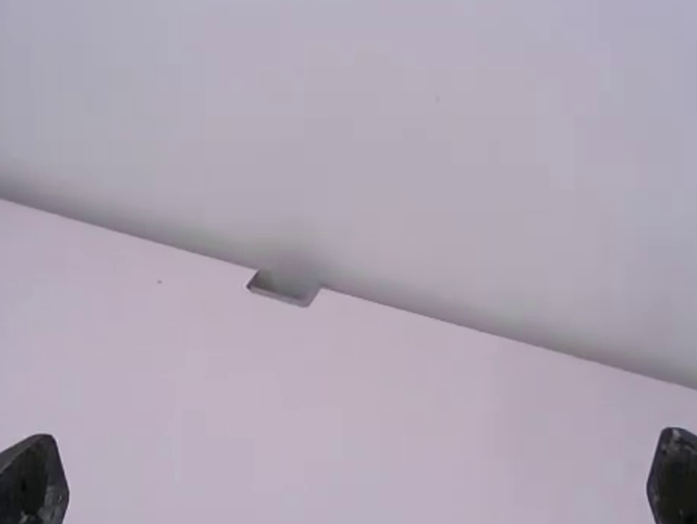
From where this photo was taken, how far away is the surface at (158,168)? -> The surface at (158,168) sits about 59.7 centimeters away.
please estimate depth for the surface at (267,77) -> Roughly 49.6 centimeters from the viewpoint.
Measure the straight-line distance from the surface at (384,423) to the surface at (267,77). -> Around 29.3 centimeters.
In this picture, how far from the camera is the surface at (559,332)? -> Depth: 54.2 centimeters.
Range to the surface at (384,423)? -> Its depth is about 45.8 centimeters.
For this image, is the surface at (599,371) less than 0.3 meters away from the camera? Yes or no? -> no
